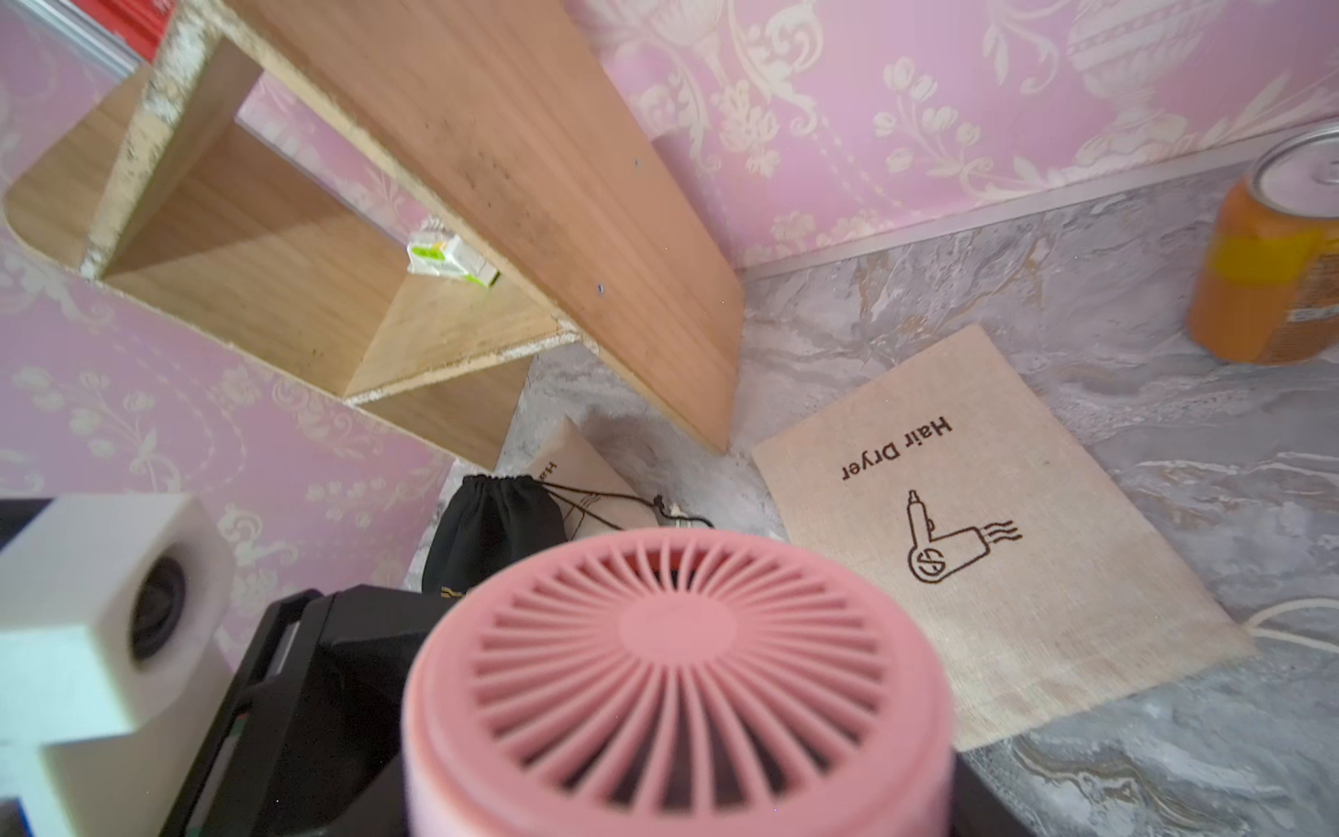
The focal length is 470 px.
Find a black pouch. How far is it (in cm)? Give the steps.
Position in the image: (499, 524)
Opposite edges: (427, 555), (547, 492)
Span in pixels = sqrt((547 - 427)^2 + (555 - 492)^2) = 136 px
Actual span: about 13.0 cm
Distance = focal length * actual span / span in pixels = 470 * 13.0 / 136 = 44.9 cm
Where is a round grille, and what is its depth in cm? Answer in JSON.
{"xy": [611, 707], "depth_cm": 5.4}
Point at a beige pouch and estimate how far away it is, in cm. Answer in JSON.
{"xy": [936, 483], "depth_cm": 35.5}
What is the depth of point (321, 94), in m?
0.21
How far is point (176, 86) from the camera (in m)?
0.21
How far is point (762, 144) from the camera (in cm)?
45.3
